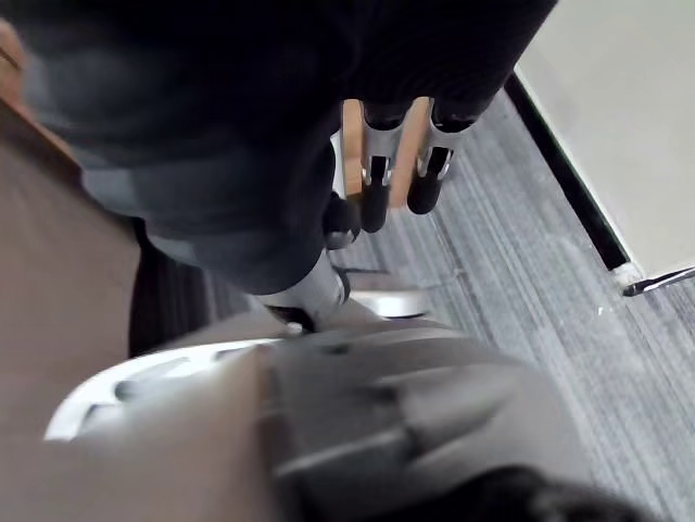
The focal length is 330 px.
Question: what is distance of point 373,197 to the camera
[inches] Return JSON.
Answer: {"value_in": 6.7}

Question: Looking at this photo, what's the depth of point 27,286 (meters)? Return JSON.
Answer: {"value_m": 0.342}

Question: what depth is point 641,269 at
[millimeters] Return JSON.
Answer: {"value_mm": 507}

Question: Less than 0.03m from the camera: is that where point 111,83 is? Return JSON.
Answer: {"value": false}

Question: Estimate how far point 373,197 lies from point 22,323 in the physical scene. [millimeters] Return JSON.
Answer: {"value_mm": 375}

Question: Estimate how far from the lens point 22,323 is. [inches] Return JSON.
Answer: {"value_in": 12.6}

